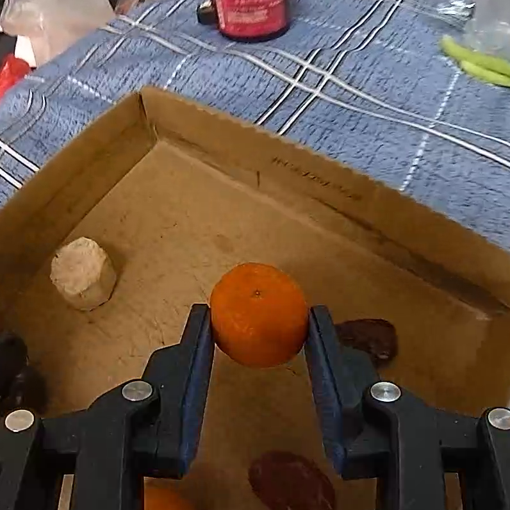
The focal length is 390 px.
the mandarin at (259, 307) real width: 2.8 cm
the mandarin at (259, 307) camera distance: 10.8 cm
